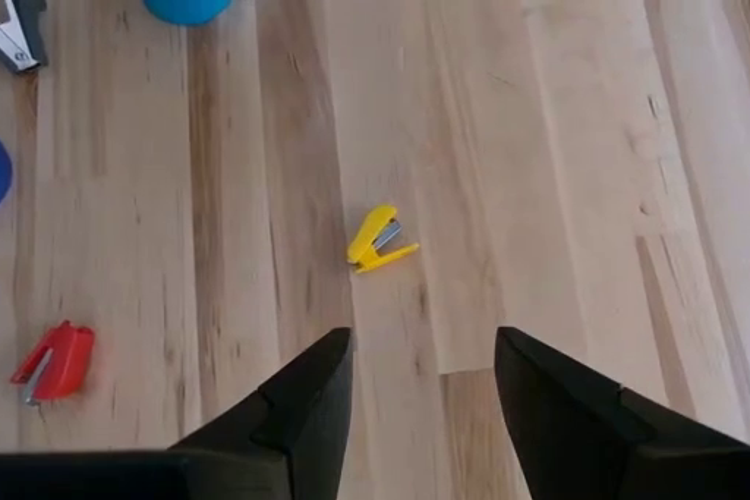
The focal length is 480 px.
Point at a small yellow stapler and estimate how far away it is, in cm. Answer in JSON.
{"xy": [381, 228], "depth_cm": 26.9}
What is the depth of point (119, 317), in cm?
26.3
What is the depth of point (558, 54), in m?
0.316
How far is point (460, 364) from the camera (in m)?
0.272
